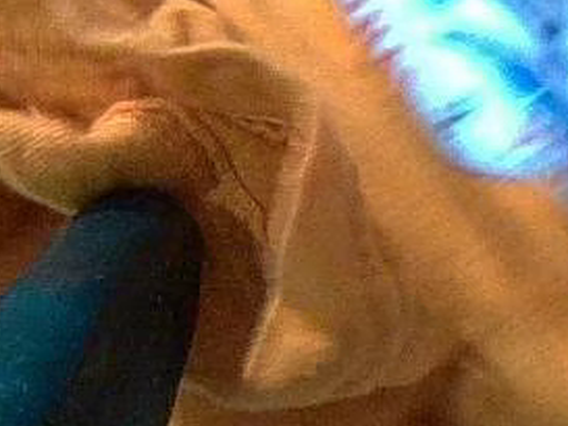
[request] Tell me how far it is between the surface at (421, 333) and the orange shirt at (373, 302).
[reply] 0.3 in
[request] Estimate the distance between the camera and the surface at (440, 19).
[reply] 4.3 in
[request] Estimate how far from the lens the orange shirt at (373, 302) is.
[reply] 3.8 in
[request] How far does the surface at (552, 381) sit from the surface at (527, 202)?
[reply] 0.8 in
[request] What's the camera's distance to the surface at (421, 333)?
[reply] 4.0 in
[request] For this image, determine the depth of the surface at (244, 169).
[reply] 3.9 in
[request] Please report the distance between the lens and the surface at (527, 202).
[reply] 3.9 in
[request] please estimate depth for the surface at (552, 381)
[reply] 3.8 in
